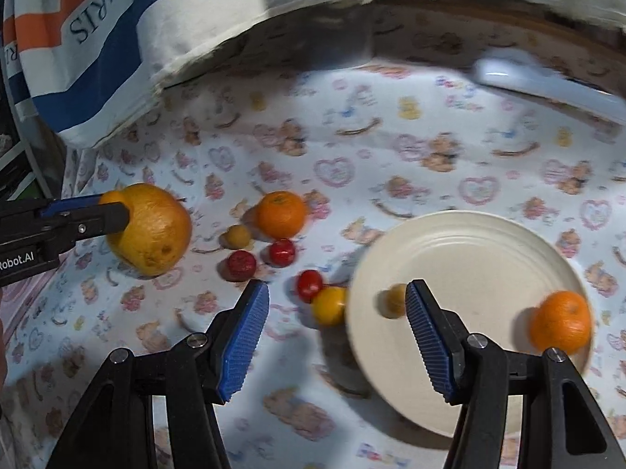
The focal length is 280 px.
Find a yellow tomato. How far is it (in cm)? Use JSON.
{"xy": [329, 306], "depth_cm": 18.6}
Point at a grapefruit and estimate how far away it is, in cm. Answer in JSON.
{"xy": [152, 230], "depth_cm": 20.2}
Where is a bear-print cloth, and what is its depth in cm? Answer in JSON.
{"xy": [430, 158], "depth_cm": 22.7}
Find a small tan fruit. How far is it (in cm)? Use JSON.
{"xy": [394, 300], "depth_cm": 19.1}
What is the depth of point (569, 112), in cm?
15.7
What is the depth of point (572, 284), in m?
0.173
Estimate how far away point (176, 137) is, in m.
0.303
